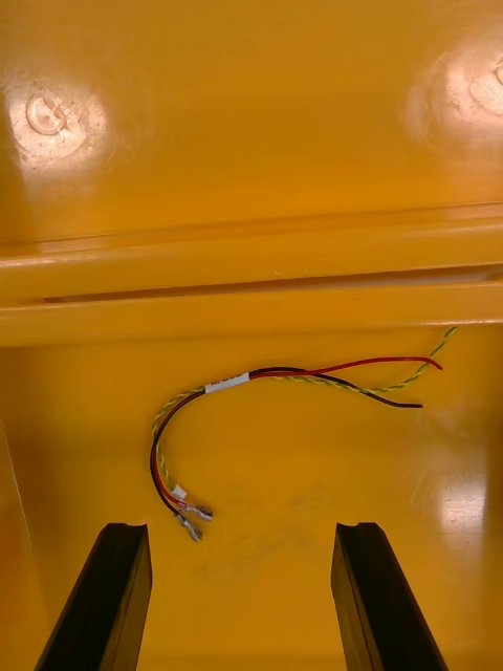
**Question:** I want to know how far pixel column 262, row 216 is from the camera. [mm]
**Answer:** Pixel column 262, row 216 sits about 195 mm away.

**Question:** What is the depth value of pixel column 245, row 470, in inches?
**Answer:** Roughly 9.0 in.

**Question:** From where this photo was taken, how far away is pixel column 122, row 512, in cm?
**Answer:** It's about 24.1 cm away.

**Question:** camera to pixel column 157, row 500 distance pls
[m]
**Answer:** About 0.238 m.

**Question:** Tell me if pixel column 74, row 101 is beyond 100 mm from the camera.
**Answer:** Yep

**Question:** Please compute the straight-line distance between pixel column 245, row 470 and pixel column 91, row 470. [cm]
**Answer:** approx 8.8 cm

